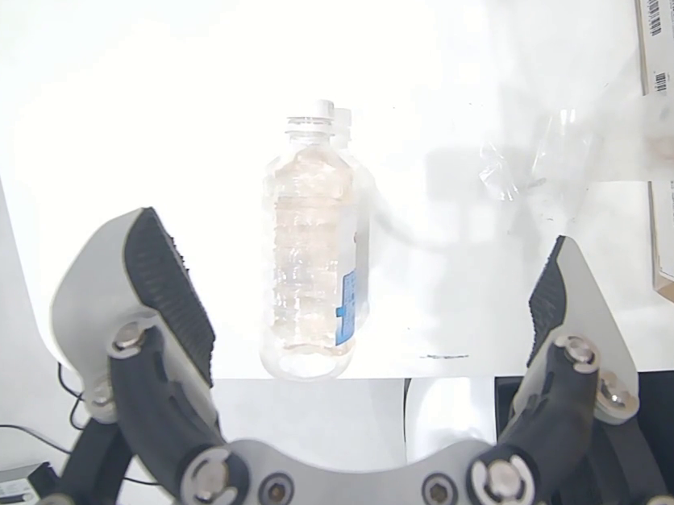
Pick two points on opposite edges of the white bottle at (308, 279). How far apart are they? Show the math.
True size ≈ 17.6 cm
Edges: (307, 379), (311, 104)
Size in pixels = √((311 - 307)² + (379 - 104)²) = 275 px
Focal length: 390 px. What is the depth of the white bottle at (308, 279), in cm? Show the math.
Depth = focal length · true size / size in pixels = 390 · 17.6 / 275 = 25.0 cm
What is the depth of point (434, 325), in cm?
29.8
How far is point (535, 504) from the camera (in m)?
0.055
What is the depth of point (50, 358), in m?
1.108
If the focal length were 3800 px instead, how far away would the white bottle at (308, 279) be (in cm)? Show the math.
Depth = focal length · true size / size in pixels = 3800 · 17.6 / 275 = 243.2 cm
